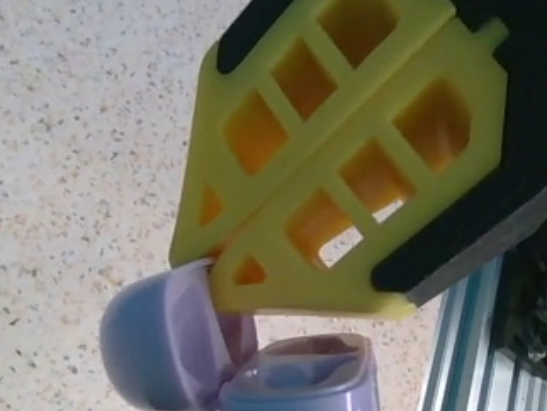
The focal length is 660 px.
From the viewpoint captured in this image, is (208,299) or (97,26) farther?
(97,26)

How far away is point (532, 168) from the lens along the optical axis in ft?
0.27

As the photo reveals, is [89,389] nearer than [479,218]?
No

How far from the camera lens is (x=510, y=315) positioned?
43.7cm

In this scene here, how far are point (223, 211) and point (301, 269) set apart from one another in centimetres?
1.6

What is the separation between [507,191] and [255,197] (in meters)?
0.04

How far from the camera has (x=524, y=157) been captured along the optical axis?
8.2 cm

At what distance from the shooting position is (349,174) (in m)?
0.10

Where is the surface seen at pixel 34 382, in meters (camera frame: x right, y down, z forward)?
(-0.093, 0.070, 0.268)

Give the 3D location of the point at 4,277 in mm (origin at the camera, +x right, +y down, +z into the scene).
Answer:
(-106, 29, 272)

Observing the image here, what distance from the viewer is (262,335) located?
0.33 metres

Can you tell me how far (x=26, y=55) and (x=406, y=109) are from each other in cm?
25.0

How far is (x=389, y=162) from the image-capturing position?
9.4 centimetres

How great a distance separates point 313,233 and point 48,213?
20.9cm

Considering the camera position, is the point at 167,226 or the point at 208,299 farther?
the point at 167,226

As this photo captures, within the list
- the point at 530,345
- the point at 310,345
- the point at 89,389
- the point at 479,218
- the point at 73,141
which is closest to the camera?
the point at 479,218

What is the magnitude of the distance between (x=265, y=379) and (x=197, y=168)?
0.04 m

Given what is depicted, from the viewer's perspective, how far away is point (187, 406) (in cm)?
9.4

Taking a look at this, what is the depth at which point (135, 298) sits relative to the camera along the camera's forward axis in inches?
3.73

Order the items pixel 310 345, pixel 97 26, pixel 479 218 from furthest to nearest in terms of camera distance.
pixel 97 26, pixel 310 345, pixel 479 218

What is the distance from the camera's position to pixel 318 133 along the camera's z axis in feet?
0.32

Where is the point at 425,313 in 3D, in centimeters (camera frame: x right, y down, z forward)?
(9.5, 6.7, 40.3)
